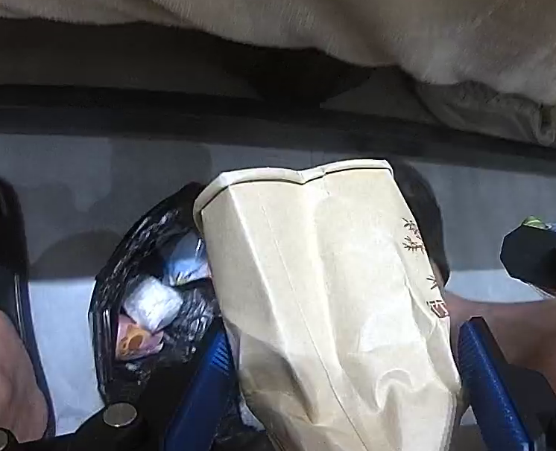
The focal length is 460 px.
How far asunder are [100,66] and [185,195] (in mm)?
239

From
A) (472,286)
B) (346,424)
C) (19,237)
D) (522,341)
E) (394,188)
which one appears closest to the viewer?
(346,424)

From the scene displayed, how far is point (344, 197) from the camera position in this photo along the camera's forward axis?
0.380 feet

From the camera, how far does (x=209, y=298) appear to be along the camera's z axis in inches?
18.20

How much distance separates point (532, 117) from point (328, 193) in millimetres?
593

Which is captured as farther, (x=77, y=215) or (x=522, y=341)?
(x=77, y=215)

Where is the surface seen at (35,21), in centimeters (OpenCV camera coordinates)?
(-29.7, -23.3, 45.3)

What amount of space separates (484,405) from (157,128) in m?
0.46

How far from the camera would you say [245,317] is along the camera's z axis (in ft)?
0.35

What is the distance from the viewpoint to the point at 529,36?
193mm

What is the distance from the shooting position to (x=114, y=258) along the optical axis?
31.1 centimetres

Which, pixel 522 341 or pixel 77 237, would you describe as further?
pixel 77 237

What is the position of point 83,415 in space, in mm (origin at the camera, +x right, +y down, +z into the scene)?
(-206, 193, 418)

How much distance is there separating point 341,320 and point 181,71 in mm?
466

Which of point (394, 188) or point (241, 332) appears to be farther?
point (394, 188)

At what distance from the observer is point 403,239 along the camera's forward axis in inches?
4.60

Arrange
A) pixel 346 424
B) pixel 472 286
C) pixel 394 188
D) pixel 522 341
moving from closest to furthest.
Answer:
pixel 346 424
pixel 394 188
pixel 522 341
pixel 472 286

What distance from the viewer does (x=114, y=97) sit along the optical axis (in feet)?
1.32

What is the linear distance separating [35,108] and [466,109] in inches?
21.22

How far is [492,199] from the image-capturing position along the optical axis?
63.4cm

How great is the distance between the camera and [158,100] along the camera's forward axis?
1.369ft

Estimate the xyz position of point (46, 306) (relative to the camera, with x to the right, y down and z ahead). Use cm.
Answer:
(-24.0, 8.3, 42.6)

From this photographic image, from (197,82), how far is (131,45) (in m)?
0.09
